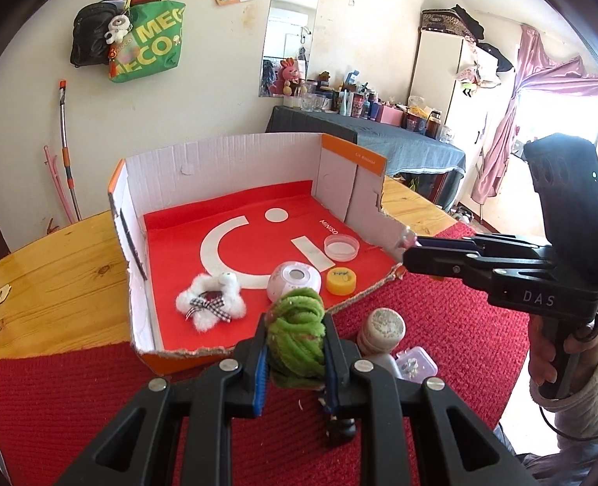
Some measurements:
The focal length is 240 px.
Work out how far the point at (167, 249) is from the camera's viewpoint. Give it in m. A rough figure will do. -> around 0.25 metres
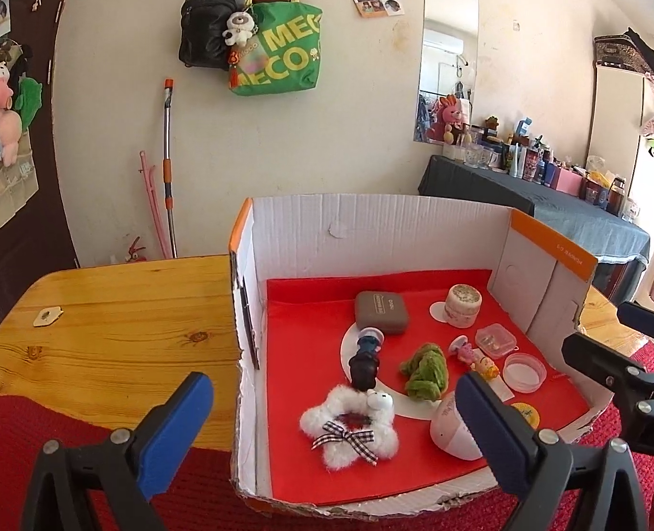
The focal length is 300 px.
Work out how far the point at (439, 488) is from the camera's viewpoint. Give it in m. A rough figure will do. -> around 0.12 metres
